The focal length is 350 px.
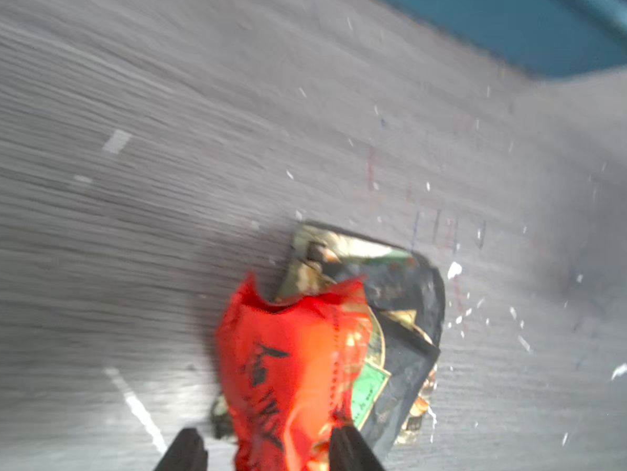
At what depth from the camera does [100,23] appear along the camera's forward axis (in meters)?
0.11

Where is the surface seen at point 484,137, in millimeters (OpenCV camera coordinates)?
(95, -52, 224)

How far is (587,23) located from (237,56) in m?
0.15

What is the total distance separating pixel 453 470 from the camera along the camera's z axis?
0.23 meters

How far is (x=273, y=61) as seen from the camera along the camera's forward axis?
147 mm

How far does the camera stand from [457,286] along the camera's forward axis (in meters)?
0.22

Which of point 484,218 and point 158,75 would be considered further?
point 484,218

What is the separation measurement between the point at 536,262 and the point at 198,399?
233 mm

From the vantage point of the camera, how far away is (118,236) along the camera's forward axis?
0.12 meters

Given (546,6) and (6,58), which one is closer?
(6,58)

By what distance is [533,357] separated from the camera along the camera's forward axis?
0.27 metres

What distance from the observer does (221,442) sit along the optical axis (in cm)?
14.0

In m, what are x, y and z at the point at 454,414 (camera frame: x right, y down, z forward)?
(0.082, 0.100, 0.222)

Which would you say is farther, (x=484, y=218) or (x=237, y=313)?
(x=484, y=218)

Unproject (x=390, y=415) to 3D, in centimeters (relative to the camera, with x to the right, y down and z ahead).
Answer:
(3.2, 7.3, 15.7)

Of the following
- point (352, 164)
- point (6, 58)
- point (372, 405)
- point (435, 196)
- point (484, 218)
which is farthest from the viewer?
point (484, 218)

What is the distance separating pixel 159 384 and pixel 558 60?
0.814 feet

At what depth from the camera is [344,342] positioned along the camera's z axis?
11.8 cm

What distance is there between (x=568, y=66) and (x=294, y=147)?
0.16 meters

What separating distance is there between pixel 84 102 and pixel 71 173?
0.02 m

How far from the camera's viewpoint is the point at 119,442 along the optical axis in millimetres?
117

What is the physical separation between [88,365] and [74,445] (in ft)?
0.09

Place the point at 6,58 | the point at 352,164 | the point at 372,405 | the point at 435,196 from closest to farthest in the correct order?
the point at 6,58 → the point at 372,405 → the point at 352,164 → the point at 435,196
